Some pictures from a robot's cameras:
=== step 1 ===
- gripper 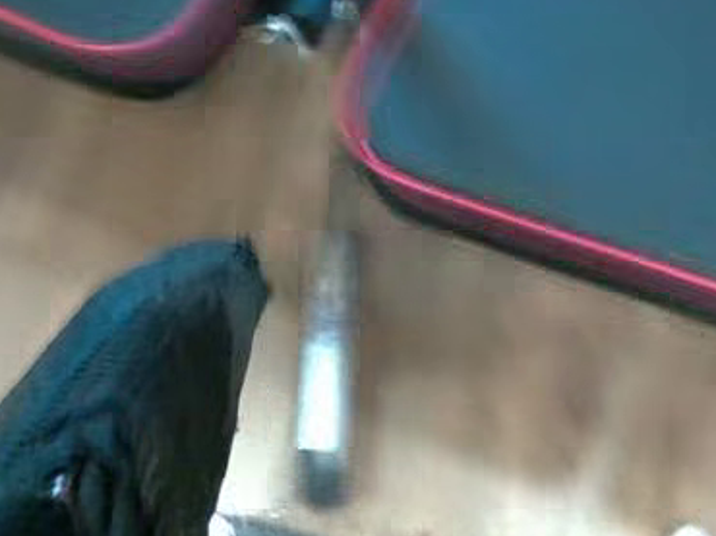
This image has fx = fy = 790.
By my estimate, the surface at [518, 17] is 0.297 m from the camera.
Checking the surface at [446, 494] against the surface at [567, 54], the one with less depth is the surface at [567, 54].
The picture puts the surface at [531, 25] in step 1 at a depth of 0.295 m.
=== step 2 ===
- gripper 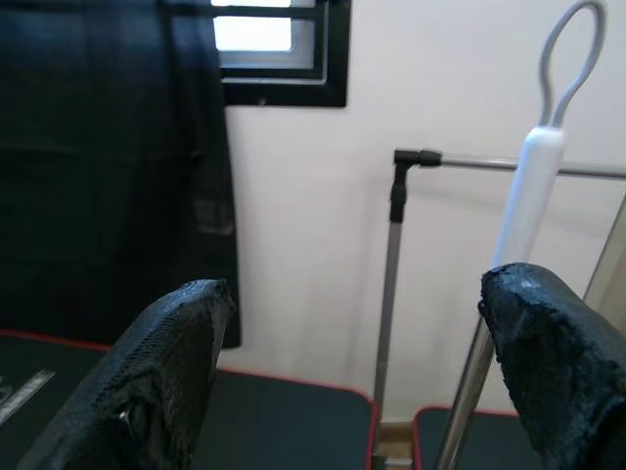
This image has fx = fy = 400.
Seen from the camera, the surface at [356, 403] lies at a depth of 0.567 m.
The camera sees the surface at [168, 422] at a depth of 0.068 m.
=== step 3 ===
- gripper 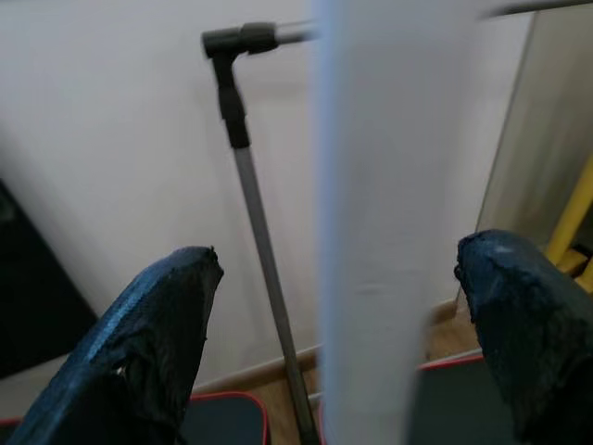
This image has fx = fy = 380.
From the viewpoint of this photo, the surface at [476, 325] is 0.090 m away.
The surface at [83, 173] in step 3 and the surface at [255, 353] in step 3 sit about 0.535 m from each other.
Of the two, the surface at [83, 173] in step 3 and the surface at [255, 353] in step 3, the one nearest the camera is the surface at [83, 173] in step 3.
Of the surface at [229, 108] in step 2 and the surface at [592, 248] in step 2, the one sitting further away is the surface at [592, 248] in step 2.
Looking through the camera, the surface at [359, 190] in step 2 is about 0.737 m away.
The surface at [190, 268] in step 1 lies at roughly 0.087 m from the camera.
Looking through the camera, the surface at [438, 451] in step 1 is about 0.709 m away.
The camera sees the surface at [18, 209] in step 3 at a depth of 0.439 m.
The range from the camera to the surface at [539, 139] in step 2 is 0.240 m.
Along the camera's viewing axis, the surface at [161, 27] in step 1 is 0.301 m out.
